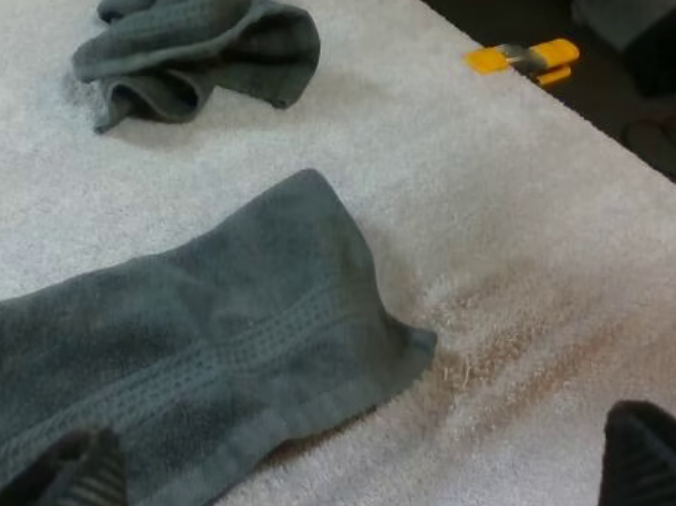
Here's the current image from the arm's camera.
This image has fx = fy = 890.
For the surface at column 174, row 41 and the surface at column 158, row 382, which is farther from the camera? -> the surface at column 174, row 41
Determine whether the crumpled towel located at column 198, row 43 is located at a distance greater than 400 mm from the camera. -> yes
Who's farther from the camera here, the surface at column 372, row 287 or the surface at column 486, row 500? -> the surface at column 372, row 287
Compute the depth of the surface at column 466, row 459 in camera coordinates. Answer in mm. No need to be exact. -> 464 mm
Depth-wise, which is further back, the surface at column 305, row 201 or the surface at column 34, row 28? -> the surface at column 34, row 28
